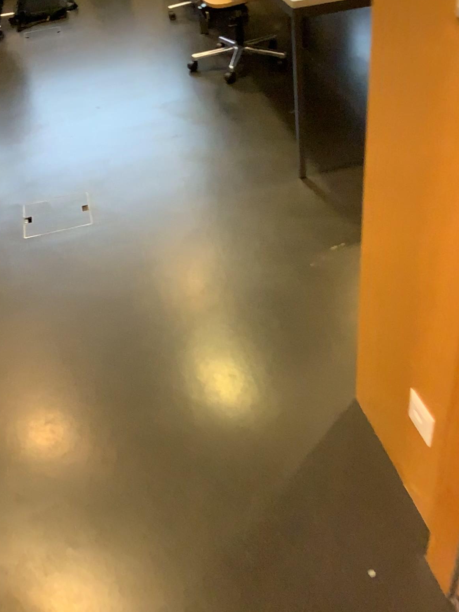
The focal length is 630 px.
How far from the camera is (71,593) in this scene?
1.43 m

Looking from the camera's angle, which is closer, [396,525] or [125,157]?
[396,525]

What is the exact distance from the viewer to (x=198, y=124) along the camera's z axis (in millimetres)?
3226

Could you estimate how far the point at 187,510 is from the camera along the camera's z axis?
1.55 m

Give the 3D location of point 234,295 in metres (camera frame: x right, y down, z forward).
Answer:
(0.02, -0.04, 2.15)

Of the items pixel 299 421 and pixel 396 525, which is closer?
pixel 396 525

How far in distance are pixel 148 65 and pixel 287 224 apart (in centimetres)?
214

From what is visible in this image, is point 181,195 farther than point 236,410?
Yes

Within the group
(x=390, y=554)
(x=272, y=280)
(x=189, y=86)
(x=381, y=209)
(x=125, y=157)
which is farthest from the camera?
(x=189, y=86)

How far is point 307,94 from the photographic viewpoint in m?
3.38

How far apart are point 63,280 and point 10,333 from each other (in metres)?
0.30

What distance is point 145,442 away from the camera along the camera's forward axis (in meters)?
1.72

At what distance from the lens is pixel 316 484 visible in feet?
5.16

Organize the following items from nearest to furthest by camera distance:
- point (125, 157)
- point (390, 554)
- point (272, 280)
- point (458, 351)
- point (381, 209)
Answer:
point (458, 351) → point (381, 209) → point (390, 554) → point (272, 280) → point (125, 157)

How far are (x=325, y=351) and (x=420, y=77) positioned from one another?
1.07 meters

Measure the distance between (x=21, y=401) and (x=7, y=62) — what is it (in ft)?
10.9

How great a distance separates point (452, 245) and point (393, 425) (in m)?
0.63

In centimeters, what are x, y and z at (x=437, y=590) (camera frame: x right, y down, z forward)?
(44, 59, 134)

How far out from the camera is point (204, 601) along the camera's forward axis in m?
1.38

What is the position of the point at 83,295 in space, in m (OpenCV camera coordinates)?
(-0.52, -0.04, 2.24)

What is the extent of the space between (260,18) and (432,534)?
3808 mm

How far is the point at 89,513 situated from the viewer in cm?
157

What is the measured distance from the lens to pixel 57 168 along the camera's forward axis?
3.00 metres
